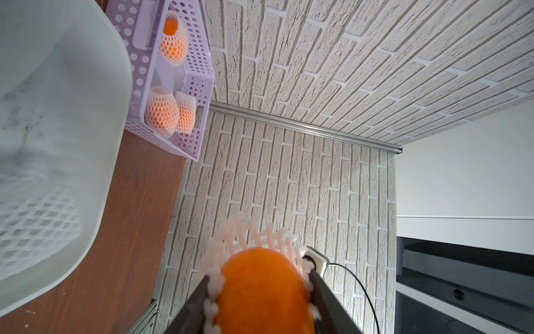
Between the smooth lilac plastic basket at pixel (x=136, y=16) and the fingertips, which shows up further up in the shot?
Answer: The smooth lilac plastic basket at pixel (x=136, y=16)
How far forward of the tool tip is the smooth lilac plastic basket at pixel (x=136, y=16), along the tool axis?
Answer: Approximately 24.8 cm
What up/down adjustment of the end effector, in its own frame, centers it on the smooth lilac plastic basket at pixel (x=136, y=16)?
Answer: 14.8 cm up
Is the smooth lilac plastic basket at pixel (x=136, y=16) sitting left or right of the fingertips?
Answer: Left
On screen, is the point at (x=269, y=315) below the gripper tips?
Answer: Yes
